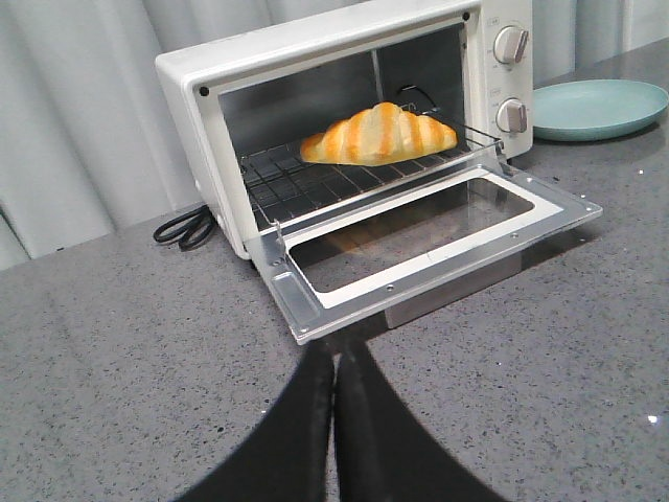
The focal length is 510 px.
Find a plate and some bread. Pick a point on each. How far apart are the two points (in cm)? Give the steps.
Plate: at (586, 110), depth ≈ 72.9 cm
Bread: at (382, 135), depth ≈ 48.4 cm
Offset in the image plane ≈ 31.9 cm
Depth offset = 72.9 - 48.4 = 24.5 cm
Distance = sqrt(offset in the image plane^2 + depth offset^2) = sqrt(31.9^2 + 24.5^2) = 40.2 cm
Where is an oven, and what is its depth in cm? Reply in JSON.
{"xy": [349, 245], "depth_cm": 53.4}
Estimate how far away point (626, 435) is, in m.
0.30
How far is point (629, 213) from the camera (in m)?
0.49
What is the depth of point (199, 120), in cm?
42.5
